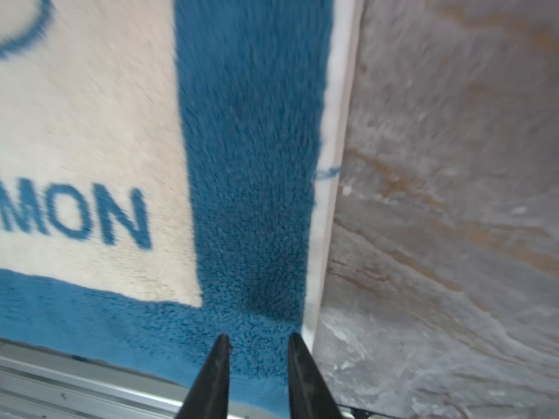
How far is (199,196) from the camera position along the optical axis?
0.095m

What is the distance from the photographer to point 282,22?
0.074m

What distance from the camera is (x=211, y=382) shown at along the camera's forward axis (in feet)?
0.224

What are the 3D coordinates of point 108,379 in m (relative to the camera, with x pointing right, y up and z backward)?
(-0.122, -0.113, -0.170)

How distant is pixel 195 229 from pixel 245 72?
59 millimetres

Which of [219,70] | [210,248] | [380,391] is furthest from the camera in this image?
[380,391]

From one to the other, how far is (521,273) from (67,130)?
17.0 centimetres

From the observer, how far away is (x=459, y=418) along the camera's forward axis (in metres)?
0.128

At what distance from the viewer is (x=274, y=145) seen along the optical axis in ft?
0.291

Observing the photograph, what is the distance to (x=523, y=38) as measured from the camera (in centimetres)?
7.4

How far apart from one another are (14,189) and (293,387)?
0.132 meters

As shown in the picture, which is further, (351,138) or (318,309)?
(318,309)

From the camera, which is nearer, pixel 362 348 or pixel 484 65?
pixel 484 65

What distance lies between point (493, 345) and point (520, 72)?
0.097 m

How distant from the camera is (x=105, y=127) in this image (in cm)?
8.3

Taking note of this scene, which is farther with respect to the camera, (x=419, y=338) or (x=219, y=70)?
(x=419, y=338)

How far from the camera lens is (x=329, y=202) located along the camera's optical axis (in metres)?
0.097

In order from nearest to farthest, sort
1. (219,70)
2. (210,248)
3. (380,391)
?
(219,70) → (210,248) → (380,391)

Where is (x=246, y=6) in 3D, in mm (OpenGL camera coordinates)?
(-10, 55, -71)

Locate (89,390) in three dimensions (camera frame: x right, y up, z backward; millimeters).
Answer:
(-140, -126, -176)

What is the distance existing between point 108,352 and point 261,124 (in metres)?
0.153

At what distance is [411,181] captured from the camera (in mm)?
91

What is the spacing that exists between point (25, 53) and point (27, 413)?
27.4cm
